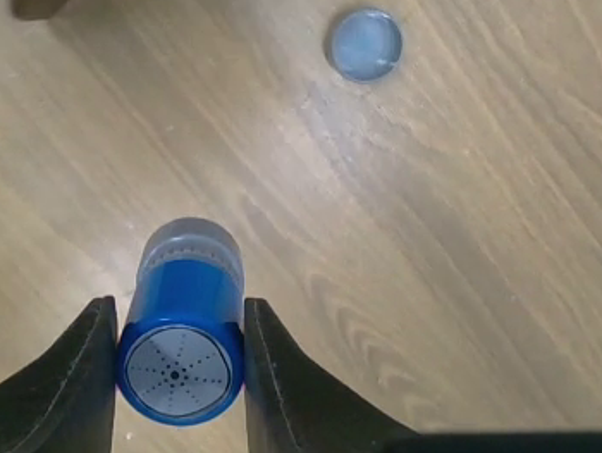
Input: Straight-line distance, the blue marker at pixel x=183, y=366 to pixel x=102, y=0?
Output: 222 millimetres
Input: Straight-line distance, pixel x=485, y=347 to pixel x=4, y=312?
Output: 258 millimetres
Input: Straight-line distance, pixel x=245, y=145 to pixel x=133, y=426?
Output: 169 millimetres
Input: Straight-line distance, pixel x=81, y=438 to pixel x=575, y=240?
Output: 327 millimetres
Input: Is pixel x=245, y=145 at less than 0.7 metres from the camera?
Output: yes
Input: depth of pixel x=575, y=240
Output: 367 millimetres
